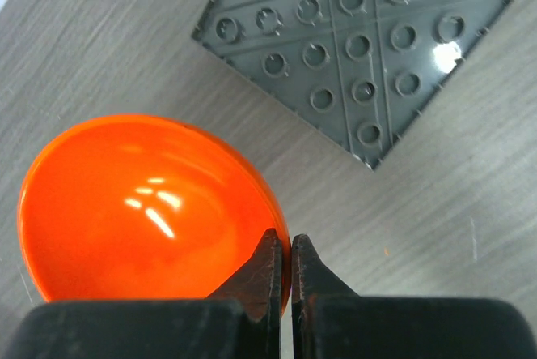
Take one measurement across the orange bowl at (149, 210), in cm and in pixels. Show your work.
Physical span ≈ 10.3 cm
Edges: (18, 206), (280, 212)
Span in pixels = √((280 - 18)² + (212 - 206)²) = 262 px
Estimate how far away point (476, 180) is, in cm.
20.8
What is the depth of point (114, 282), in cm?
16.0
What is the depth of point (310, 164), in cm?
22.4
